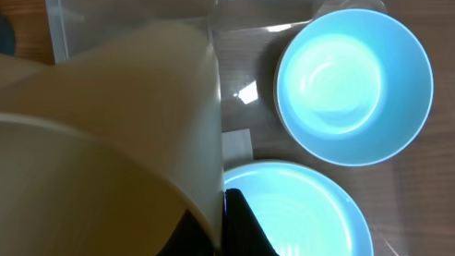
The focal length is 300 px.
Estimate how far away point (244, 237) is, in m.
0.063
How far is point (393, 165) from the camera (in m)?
0.304
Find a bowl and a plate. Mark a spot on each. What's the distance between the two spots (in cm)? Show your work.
Bowl: pixel (354, 85), depth ≈ 26.3 cm
Plate: pixel (313, 213), depth ≈ 29.2 cm
Gap across the image ≈ 12.8 cm
Depth gap = 29.2 − 26.3 = 2.9 cm
Total distance = √(gap across the image² + depth gap²) = √(12.8² + 2.9²) = 13.1 cm
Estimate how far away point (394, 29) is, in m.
0.232
